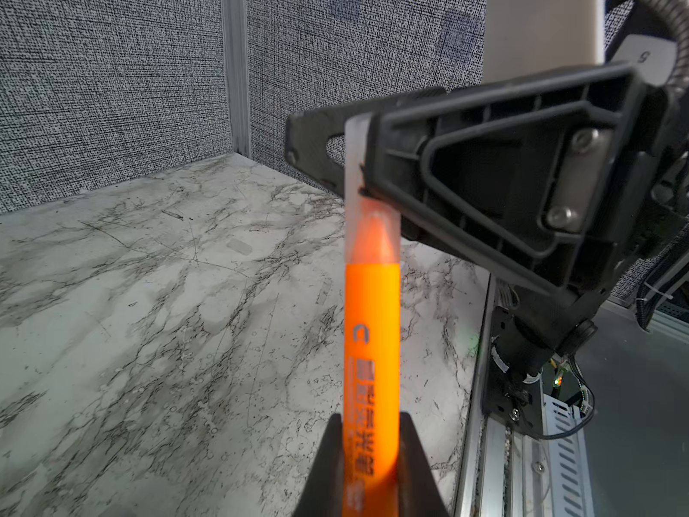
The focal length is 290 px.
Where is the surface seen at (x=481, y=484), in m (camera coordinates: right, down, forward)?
(0.137, 0.211, 0.274)

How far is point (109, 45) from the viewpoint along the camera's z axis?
0.544 metres

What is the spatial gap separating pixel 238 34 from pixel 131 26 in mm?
223

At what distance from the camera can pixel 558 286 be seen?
0.090 metres

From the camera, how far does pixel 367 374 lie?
0.068 metres

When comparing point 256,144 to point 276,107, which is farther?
point 256,144

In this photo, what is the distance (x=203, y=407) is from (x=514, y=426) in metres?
0.341

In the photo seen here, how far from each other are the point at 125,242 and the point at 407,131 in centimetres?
52.5

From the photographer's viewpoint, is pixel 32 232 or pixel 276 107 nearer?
pixel 32 232

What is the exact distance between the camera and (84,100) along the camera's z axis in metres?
0.541

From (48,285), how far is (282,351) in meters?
0.297

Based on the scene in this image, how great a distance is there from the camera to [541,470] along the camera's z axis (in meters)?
0.287

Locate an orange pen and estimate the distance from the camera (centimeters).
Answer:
[371, 341], 6.8 centimeters

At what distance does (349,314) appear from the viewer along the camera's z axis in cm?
7.1

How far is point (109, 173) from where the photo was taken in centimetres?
60.5

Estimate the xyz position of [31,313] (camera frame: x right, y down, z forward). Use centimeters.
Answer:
(-34.7, 5.8, 34.9)

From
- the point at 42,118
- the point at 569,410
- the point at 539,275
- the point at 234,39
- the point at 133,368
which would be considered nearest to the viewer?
the point at 539,275

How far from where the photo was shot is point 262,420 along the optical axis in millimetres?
294
